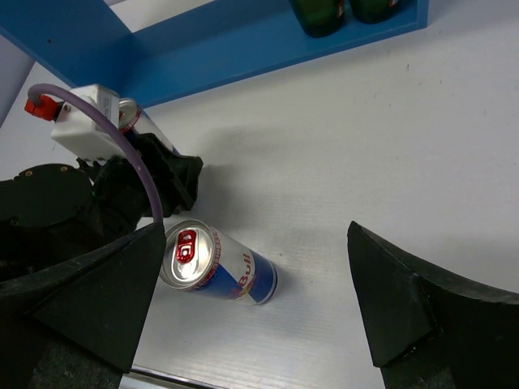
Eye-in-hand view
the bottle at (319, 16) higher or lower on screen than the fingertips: higher
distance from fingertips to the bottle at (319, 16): 36.3 centimetres
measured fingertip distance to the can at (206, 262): 8.7 centimetres
